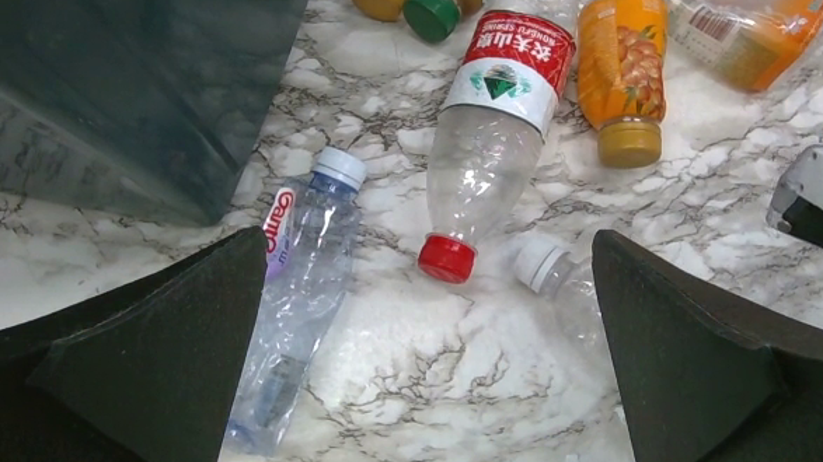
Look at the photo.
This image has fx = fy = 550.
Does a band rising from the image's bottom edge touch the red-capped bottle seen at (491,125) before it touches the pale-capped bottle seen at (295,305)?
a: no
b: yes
a
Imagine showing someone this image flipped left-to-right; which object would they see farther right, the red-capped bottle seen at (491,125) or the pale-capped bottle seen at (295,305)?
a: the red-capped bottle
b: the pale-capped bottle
b
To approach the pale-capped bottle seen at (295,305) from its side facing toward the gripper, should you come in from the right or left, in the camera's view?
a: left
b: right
b
